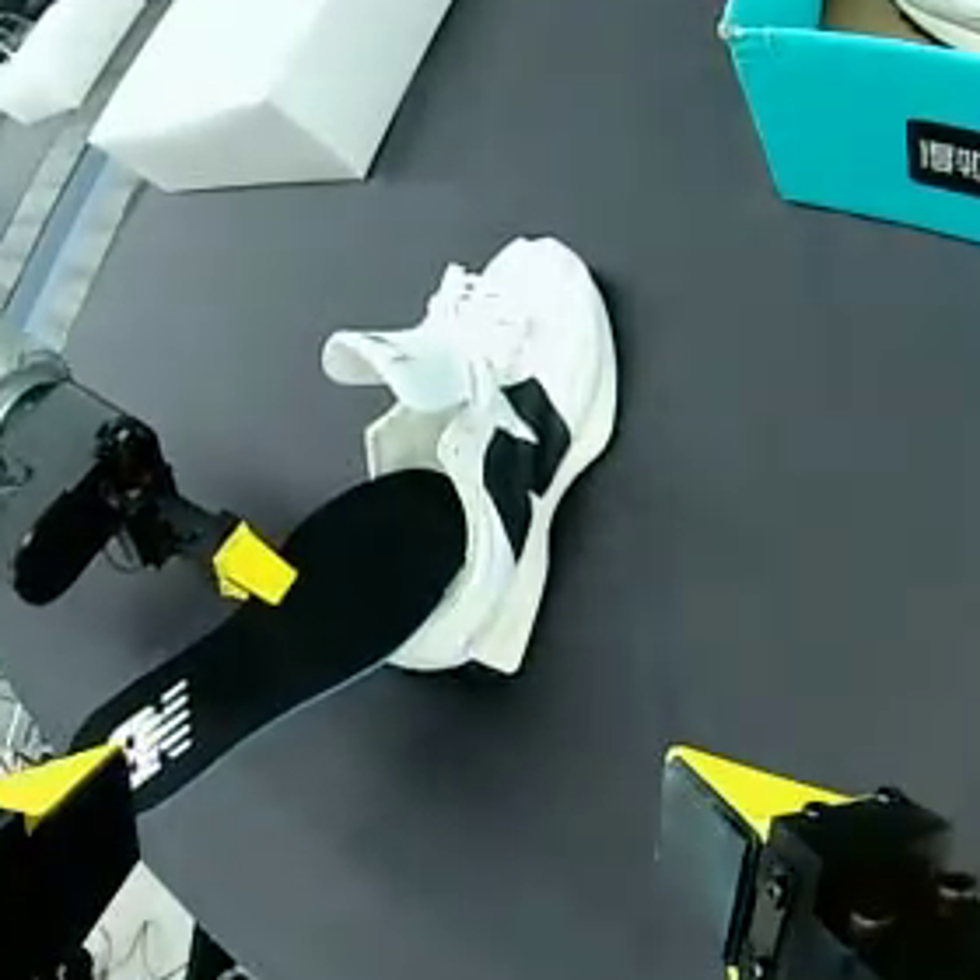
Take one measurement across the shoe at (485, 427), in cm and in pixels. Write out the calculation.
Physical size ≈ 23.5 cm
Edge pixels: (449, 266), (531, 631)
Apparent size = sqrt((531 - 449)^2 + (631 - 266)^2) = 374 px
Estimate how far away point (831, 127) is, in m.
0.319
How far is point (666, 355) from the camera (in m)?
0.442
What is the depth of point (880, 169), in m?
0.326
